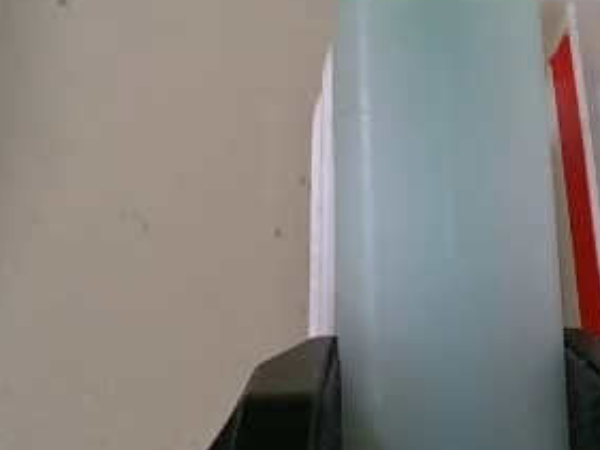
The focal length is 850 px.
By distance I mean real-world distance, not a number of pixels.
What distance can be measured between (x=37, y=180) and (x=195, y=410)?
0.046m

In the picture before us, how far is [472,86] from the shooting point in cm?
9.8

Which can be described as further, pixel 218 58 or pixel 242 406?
pixel 218 58

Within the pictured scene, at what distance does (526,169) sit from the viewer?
0.093 m

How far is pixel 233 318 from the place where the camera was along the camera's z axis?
0.398ft

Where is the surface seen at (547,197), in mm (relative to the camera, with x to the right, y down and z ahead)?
(28, -3, 92)

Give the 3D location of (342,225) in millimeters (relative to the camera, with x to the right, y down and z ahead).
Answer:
(5, 0, 95)

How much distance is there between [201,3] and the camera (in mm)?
149

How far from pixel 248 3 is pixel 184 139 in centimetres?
2.8

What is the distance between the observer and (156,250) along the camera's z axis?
0.129m

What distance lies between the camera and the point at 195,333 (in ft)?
0.399

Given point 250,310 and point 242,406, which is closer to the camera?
point 242,406

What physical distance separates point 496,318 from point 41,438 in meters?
0.067

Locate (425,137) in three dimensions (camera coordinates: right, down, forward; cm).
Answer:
(1.4, -1.0, 9.6)

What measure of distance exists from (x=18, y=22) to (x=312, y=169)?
0.058 meters

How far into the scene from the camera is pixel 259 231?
0.419 feet

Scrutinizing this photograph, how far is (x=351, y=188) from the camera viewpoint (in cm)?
9.6

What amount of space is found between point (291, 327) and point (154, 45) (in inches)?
2.22

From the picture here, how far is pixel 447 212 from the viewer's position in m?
0.092
